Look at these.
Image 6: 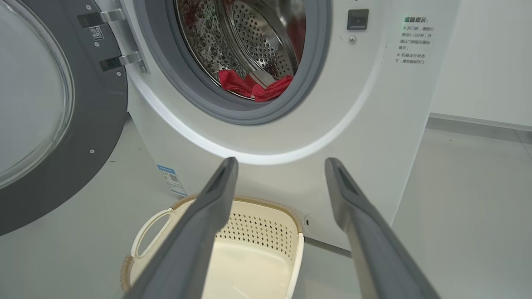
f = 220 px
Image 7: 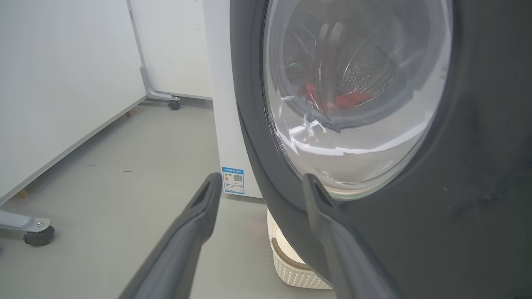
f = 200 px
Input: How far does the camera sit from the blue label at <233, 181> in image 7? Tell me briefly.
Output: 0.599 m.
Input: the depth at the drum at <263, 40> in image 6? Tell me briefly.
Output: Its depth is about 0.699 m.
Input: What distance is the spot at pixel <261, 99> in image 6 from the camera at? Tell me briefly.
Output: That's 0.440 m.
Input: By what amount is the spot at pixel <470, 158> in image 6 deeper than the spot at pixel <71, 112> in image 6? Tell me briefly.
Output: Looks like 0.335 m.
